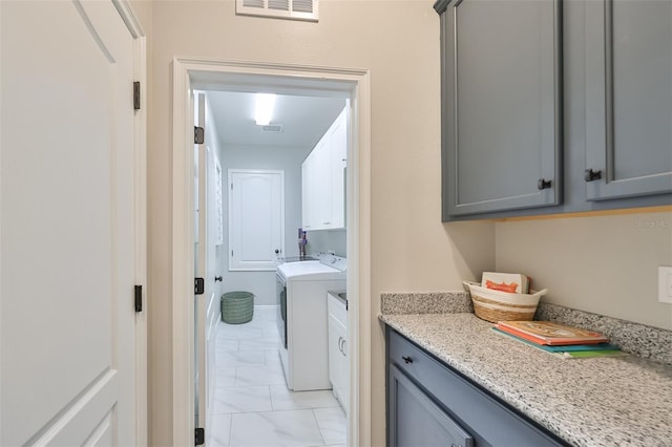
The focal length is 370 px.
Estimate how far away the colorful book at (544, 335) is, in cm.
127.9
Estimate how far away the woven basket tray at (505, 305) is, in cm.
151.2
